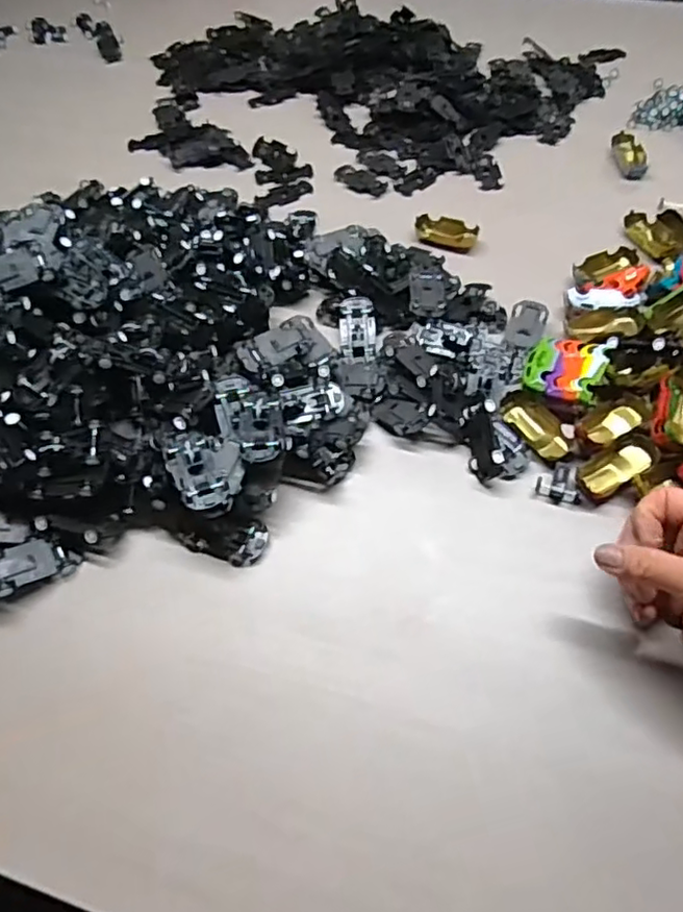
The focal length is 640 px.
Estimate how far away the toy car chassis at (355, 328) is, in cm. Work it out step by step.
Endpoints: (357, 296), (357, 360)
True span ≈ 5.7 cm
Apparent span = 360 - 296 = 64 px
Distance = focal length · true span / apparent span = 640 · 5.7 / 64 = 57.0 cm
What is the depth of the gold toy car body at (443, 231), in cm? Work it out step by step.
Endpoints: (414, 226), (478, 239)
True span ≈ 6.7 cm
Apparent span = √((478 - 414)² + (239 - 226)²) = 65 px
Distance = focal length · true span / apparent span = 640 · 6.7 / 65 = 66.0 cm
